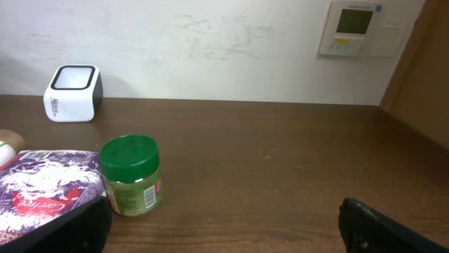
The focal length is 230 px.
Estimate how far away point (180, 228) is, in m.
0.278
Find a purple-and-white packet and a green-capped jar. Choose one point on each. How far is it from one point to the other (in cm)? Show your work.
Purple-and-white packet: pixel (50, 178), depth ~ 25.3 cm
Green-capped jar: pixel (130, 153), depth ~ 26.7 cm
Gap across the image ~ 8.9 cm
Depth gap = 26.7 - 25.3 = 1.4 cm
Distance = sqrt(gap across the image**2 + depth gap**2) = sqrt(8.9**2 + 1.4**2) = 9.0 cm
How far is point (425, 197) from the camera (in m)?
0.357
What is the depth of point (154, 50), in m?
0.555
